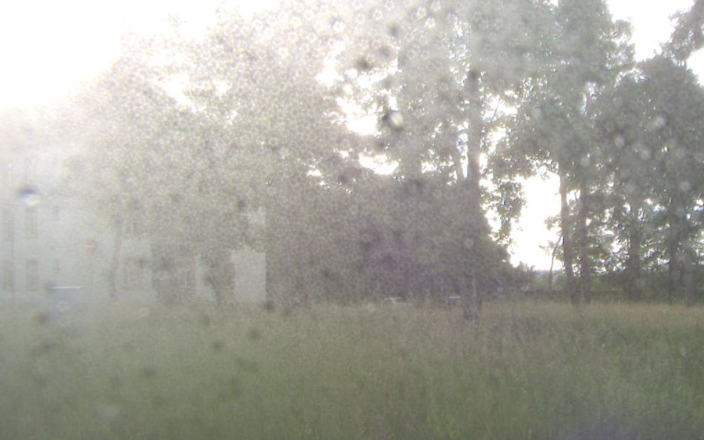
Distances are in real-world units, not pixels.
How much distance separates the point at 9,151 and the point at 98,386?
1272 cm

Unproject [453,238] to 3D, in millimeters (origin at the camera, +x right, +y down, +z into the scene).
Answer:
(3346, 534, 23515)

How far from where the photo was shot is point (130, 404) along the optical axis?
5999mm

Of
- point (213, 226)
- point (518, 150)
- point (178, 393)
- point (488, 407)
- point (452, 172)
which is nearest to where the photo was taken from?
point (488, 407)

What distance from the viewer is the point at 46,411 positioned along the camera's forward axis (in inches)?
269

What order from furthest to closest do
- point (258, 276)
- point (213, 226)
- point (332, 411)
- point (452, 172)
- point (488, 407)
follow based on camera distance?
point (258, 276) → point (213, 226) → point (452, 172) → point (332, 411) → point (488, 407)

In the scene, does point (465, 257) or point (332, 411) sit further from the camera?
point (465, 257)

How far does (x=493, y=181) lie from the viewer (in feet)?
73.5

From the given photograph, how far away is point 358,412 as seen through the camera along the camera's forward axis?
16.3 ft

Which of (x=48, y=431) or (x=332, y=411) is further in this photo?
(x=48, y=431)

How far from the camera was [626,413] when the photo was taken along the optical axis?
13.8 ft

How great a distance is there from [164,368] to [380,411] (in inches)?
91.8

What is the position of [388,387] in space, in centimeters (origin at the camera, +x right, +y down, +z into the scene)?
(27, 118, 528)

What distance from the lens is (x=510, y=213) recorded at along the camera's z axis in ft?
71.7

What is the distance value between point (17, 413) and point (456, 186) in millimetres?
15720

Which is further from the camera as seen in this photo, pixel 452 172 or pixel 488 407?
pixel 452 172

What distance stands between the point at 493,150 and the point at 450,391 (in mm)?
19443

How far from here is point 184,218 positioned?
1150 inches

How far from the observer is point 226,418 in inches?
208

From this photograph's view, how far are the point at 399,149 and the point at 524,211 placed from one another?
174 inches

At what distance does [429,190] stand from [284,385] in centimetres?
1553

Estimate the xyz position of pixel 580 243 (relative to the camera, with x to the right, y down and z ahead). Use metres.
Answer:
(14.84, 1.36, 45.72)

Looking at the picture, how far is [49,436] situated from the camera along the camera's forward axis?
619 cm
